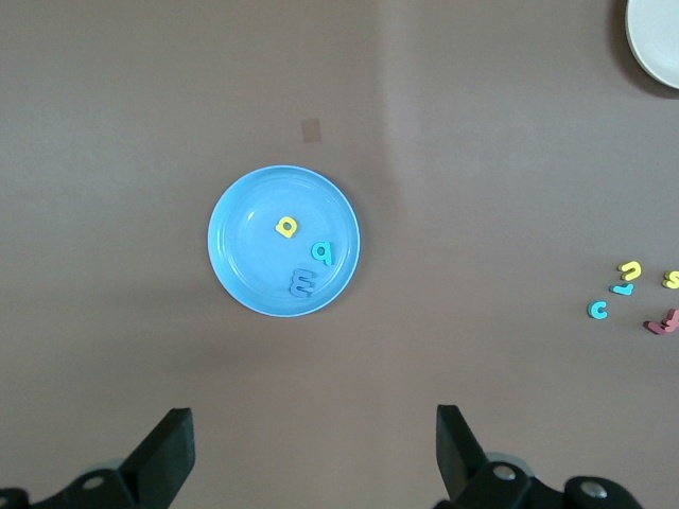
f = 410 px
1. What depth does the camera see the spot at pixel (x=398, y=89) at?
21.0in
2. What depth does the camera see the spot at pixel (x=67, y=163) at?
21.5in
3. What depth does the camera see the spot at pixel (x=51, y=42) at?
20.8in
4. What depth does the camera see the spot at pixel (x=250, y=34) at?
20.7in
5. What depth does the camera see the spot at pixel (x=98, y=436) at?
23.4in
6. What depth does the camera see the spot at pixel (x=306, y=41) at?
20.7in
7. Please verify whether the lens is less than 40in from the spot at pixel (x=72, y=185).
Yep
